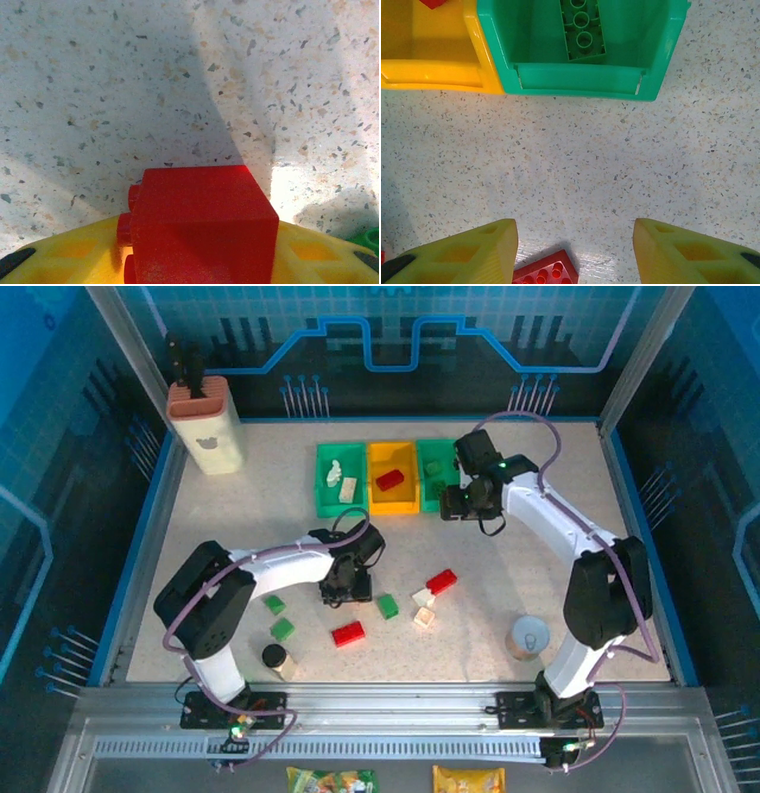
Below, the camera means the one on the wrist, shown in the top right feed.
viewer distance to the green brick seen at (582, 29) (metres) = 0.186
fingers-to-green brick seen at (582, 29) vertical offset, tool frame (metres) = up by 0.073
